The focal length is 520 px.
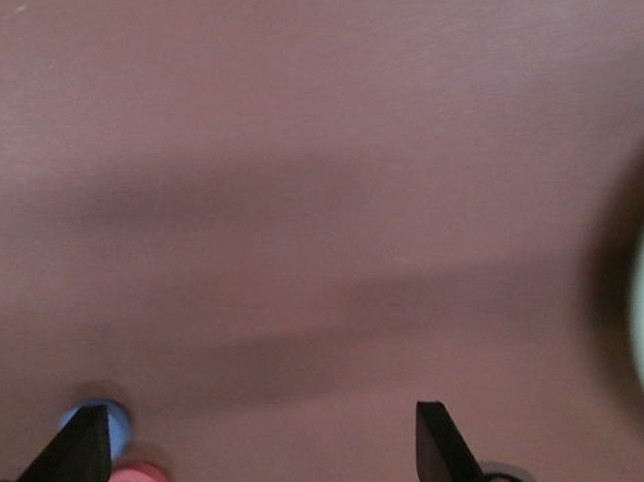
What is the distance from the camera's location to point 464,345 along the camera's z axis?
244 millimetres

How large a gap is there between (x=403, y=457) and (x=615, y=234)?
0.141 m

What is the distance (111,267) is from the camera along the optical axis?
0.237 m

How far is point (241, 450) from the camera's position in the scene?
0.849ft

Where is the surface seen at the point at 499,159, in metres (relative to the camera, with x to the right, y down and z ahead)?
(0.075, -0.035, 0.224)

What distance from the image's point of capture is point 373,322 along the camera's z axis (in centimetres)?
24.2

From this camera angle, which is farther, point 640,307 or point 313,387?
point 313,387

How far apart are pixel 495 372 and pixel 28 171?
232 mm

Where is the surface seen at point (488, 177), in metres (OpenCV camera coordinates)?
(0.071, -0.028, 0.226)

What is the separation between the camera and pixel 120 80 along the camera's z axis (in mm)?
218

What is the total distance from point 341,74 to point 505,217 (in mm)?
94

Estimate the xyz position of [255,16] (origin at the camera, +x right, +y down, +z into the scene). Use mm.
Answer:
(-28, -93, 212)

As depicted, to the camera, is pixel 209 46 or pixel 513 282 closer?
pixel 209 46

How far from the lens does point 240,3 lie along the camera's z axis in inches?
8.31

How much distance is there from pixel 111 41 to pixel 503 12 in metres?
0.164

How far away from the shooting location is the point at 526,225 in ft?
0.756

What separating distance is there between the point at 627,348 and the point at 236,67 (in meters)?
0.213

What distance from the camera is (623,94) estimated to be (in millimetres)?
218

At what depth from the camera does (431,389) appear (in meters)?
0.249

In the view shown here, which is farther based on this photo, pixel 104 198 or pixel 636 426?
pixel 636 426

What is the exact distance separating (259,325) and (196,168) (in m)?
0.077
